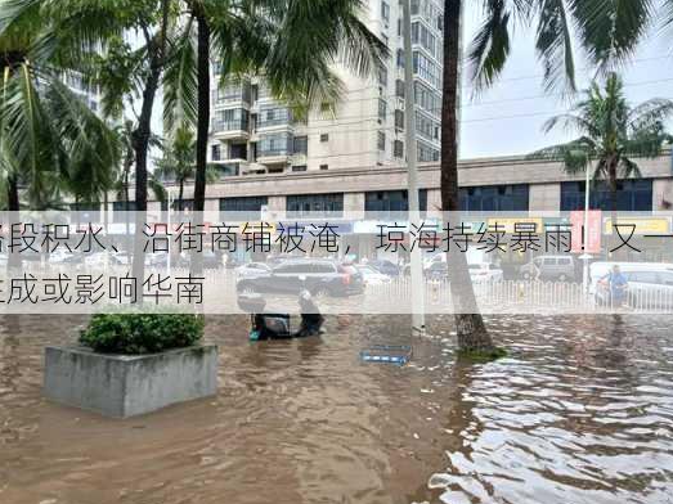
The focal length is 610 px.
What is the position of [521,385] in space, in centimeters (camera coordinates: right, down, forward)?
(262, 188, 867)

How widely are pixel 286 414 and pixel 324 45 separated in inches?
263

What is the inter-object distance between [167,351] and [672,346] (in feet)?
34.3

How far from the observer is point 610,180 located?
29.5 metres

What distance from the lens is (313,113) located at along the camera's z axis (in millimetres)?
13756

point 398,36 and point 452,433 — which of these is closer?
point 452,433

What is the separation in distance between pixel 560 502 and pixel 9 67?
1474 cm

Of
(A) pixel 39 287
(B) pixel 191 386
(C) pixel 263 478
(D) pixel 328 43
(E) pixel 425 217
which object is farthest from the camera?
(E) pixel 425 217

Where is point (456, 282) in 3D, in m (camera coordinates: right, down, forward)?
(2.13, 0.54, 10.89)

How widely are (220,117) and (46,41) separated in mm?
43937

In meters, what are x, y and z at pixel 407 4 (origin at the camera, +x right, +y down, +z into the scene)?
(1.38, -4.83, 11.93)

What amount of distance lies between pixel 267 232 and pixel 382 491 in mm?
40201

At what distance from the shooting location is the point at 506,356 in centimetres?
1093

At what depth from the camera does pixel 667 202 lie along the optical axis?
34933 millimetres

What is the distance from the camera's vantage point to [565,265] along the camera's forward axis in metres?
33.6

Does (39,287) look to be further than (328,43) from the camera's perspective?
Yes

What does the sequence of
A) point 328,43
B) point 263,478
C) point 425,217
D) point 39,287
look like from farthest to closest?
1. point 425,217
2. point 39,287
3. point 328,43
4. point 263,478

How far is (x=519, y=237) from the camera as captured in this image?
37448mm

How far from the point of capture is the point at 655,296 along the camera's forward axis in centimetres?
1929

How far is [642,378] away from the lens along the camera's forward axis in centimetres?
930

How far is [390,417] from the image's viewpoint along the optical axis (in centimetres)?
685

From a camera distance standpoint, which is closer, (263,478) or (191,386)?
(263,478)

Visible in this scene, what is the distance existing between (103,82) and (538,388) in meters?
10.5
